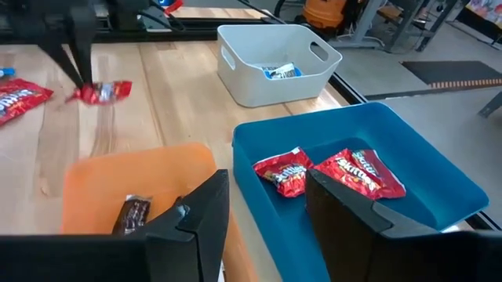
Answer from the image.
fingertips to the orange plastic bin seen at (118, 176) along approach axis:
12.7 centimetres
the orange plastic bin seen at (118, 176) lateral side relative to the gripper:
Left
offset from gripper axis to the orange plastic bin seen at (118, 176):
14.2 centimetres to the left / 6.7 centimetres down
